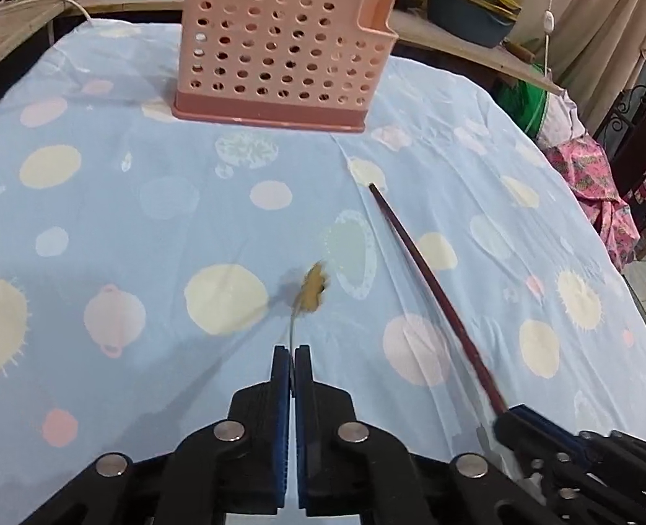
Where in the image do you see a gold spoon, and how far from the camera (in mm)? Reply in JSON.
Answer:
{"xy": [311, 288], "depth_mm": 225}

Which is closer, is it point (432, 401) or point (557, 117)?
point (432, 401)

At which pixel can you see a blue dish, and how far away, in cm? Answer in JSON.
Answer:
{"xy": [470, 10], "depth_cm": 66.7}

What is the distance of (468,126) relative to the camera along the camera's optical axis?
1.431 feet

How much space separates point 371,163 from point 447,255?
0.105 meters

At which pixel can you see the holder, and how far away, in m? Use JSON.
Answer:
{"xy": [279, 40], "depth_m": 0.264}

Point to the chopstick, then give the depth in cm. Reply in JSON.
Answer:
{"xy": [440, 293], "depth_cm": 24.9}

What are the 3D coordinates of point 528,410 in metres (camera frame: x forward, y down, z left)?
(0.175, 0.080, -0.113)

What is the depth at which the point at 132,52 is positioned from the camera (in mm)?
363

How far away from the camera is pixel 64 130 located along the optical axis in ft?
0.826

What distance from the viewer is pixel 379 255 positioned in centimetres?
25.7

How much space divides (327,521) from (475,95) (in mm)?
606

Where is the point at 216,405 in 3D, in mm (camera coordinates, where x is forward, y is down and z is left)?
(170, 69, 50)

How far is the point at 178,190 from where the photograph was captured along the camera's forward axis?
0.246m

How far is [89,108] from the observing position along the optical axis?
27.5 centimetres

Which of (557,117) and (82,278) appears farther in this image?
(557,117)

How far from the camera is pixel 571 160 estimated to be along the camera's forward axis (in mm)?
867

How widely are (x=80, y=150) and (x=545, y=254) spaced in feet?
1.347

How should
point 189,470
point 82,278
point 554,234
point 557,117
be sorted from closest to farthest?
point 189,470
point 82,278
point 554,234
point 557,117

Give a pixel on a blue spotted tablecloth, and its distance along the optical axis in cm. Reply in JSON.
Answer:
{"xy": [74, 239], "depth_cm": 20.0}

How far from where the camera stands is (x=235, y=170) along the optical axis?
10.74 inches

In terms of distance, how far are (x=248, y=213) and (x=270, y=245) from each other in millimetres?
29
